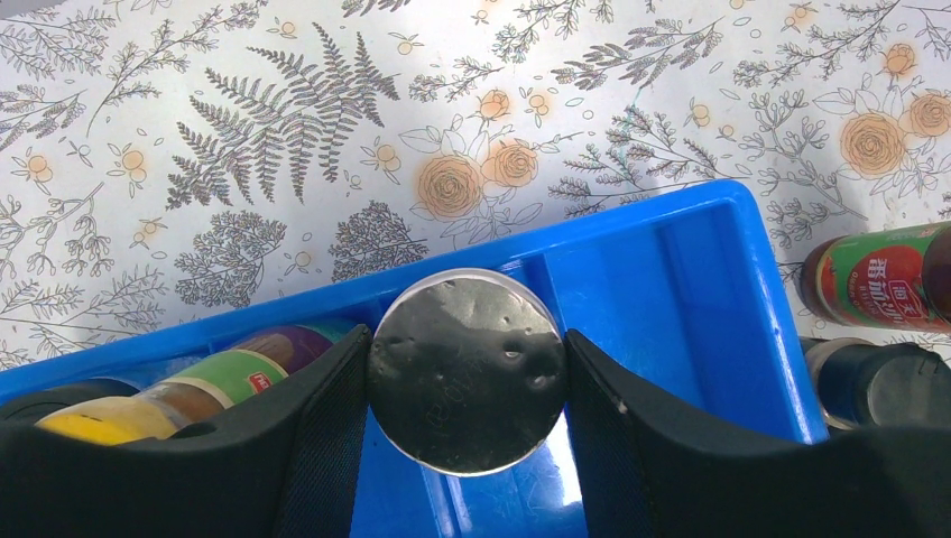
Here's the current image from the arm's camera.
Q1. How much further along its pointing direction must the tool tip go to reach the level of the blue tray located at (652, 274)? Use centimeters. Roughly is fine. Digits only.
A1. 10

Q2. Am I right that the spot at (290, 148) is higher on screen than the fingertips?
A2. Yes

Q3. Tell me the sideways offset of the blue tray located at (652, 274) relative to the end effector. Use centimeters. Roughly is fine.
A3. right 11

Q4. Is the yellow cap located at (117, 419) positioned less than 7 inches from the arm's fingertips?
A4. Yes

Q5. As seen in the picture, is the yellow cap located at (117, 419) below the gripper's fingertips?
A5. Yes

